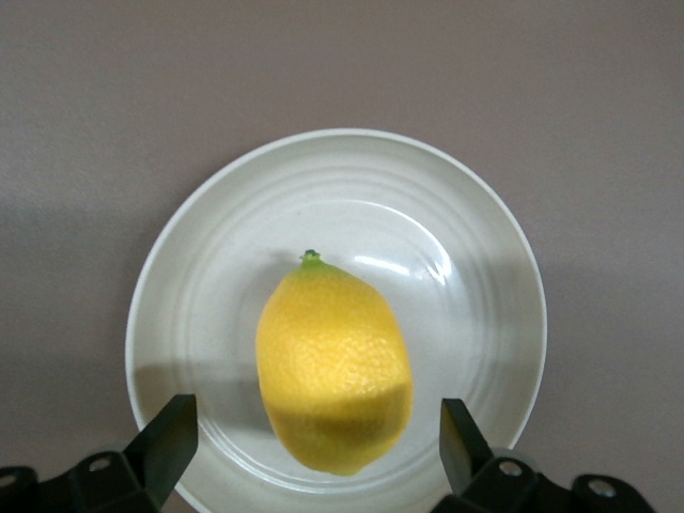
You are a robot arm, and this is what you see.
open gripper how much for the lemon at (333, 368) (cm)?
7.0 cm

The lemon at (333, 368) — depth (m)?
0.148 m

